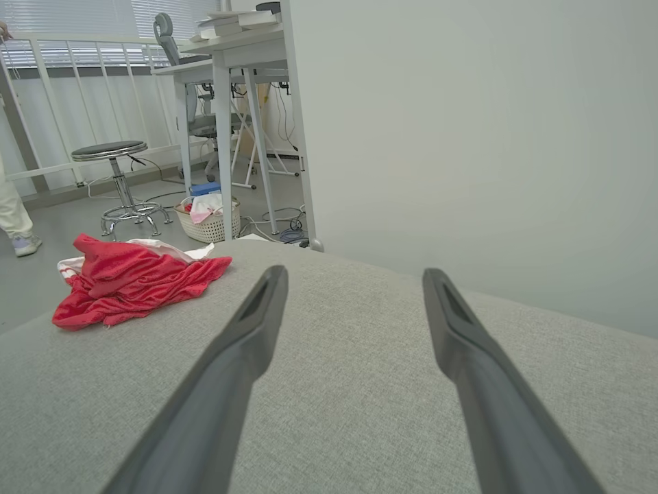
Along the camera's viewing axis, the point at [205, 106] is 299.9 cm out.
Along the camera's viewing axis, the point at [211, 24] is 92.2 cm out.
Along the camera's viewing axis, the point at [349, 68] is 63.6 cm out.
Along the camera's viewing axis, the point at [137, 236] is 184.9 cm out.
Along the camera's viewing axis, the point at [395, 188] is 67.9 cm out.
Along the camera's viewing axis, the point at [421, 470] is 20.8 cm out.
